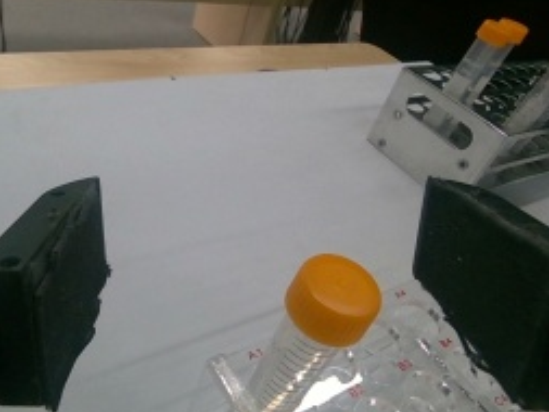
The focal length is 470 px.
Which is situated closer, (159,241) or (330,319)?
(330,319)

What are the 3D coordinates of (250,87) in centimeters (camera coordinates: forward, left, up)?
(46.2, 2.4, 11.6)

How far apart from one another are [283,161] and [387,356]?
22.7cm

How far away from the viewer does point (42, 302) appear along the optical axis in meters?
0.064

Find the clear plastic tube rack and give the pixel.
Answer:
[391, 406]

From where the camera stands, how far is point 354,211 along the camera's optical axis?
1.169 ft

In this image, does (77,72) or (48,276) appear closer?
(48,276)

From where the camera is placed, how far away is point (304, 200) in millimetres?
347

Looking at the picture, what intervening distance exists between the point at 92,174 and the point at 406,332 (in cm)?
21.4

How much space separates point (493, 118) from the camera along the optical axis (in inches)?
14.60

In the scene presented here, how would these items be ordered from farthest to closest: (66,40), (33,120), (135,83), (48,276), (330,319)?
(66,40) > (135,83) > (33,120) > (330,319) > (48,276)

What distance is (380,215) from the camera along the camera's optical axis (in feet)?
1.186

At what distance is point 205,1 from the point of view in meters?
1.663

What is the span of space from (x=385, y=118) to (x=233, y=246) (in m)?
0.209

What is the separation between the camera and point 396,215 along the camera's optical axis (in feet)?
1.206

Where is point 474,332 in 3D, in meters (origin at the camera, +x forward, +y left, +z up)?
(0.092, -0.036, -0.023)

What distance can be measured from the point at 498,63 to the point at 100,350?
34.7 centimetres

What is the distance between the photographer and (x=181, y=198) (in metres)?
0.308
